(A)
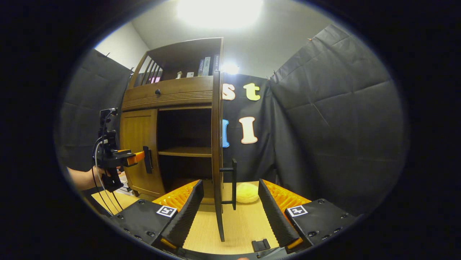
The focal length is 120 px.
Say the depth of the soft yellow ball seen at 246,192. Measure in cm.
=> Roughly 58.5 centimeters.
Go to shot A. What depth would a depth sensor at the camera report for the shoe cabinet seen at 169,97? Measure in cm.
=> The shoe cabinet seen at 169,97 sits about 44.5 centimeters away.
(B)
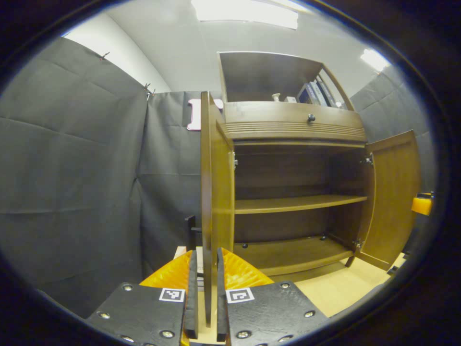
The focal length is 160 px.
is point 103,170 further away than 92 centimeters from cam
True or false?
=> false
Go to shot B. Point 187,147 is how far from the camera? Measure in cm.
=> It's roughly 106.4 centimeters from the lens.
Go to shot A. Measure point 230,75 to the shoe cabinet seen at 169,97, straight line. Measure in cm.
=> Around 116.2 centimeters, point to point.
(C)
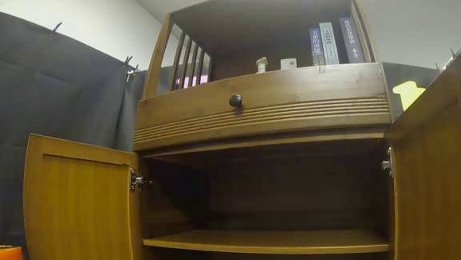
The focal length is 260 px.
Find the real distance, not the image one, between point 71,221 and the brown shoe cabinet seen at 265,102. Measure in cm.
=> approx 43.7 centimeters
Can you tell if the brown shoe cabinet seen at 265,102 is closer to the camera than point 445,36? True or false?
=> true
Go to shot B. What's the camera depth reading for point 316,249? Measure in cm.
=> Estimated at 58.4 centimeters.
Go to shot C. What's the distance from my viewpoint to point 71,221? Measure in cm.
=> Point 71,221 sits about 36.8 centimeters away.
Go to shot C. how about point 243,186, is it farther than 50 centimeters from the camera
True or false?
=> true
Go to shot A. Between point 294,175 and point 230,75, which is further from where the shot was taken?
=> I think point 230,75.
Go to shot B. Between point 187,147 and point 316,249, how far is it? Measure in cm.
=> roughly 109.0 centimeters
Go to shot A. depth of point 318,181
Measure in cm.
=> 54.5 centimeters from the camera.
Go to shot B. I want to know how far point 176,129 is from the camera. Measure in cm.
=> Depth: 107.7 centimeters.
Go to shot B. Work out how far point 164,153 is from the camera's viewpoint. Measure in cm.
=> It's 100.2 centimeters away.
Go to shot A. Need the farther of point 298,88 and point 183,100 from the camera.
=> My answer is point 298,88.
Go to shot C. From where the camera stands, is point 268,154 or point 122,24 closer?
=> I'd say point 268,154.
